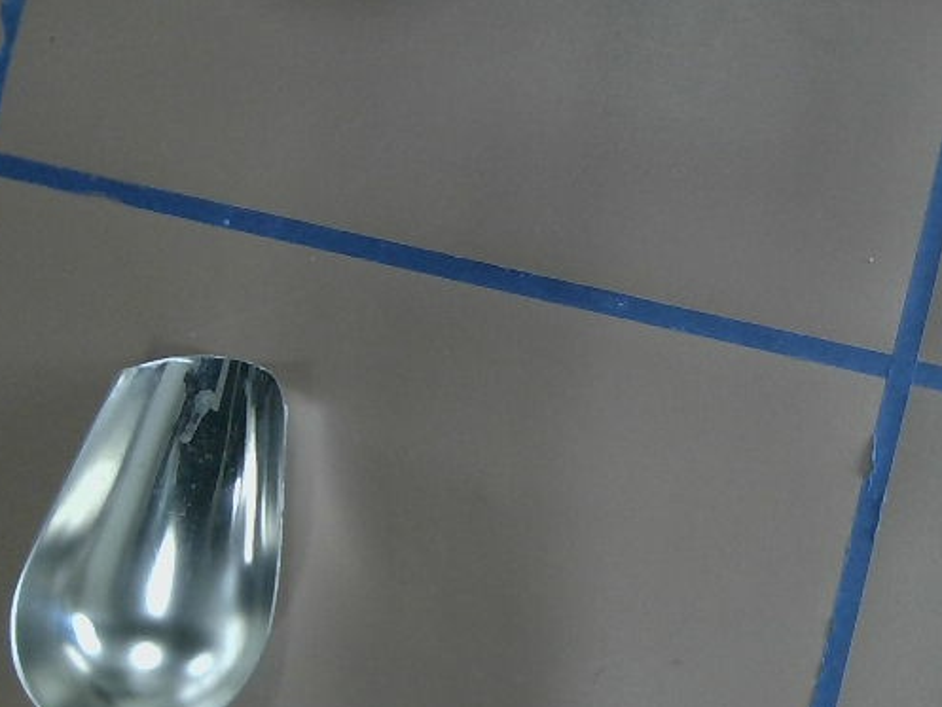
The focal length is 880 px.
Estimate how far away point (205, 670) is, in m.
0.336
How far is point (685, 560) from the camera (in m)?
0.363
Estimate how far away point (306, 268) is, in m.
0.370
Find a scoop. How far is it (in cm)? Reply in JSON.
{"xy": [143, 611], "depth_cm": 33.8}
